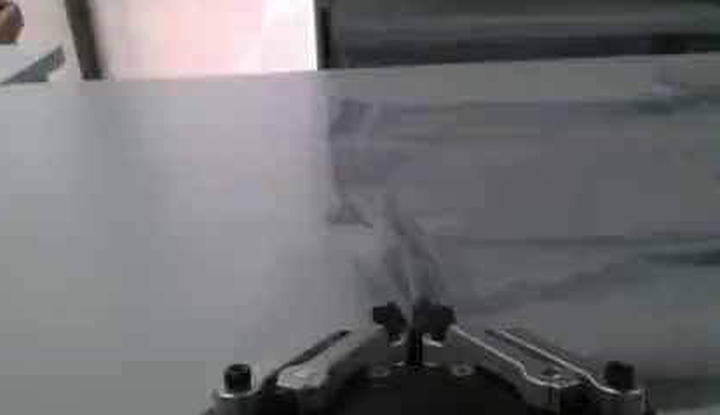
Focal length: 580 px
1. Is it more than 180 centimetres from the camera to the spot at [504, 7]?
no
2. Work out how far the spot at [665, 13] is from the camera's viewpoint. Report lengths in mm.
about 1160 millimetres
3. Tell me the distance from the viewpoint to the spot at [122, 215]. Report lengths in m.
about 0.362 metres
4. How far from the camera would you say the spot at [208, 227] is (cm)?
about 34.8 centimetres
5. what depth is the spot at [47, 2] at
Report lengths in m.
about 1.619 metres
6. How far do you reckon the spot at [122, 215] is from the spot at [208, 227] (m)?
about 0.059 metres
